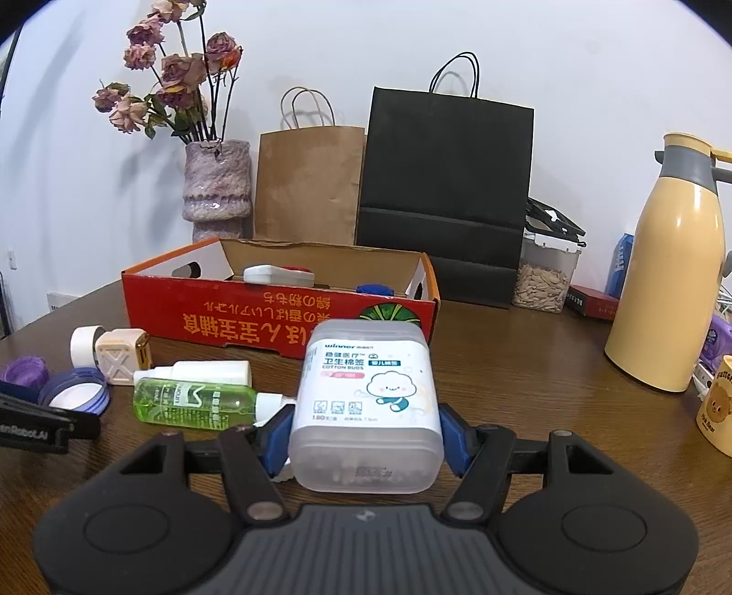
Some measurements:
nearer of the spot at (201, 283) and the cotton bud box ... cotton bud box
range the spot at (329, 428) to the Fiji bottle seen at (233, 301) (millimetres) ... not found
measured distance the spot at (307, 240) to the spot at (251, 118) (millimetres) ... 305
viewer distance to the red cardboard box seen at (256, 316) (millimetres) ... 295
table position in the image ... (526, 389)
estimated 3D distance, the spot at (274, 89) to the spot at (206, 144) (millimetres) ... 194
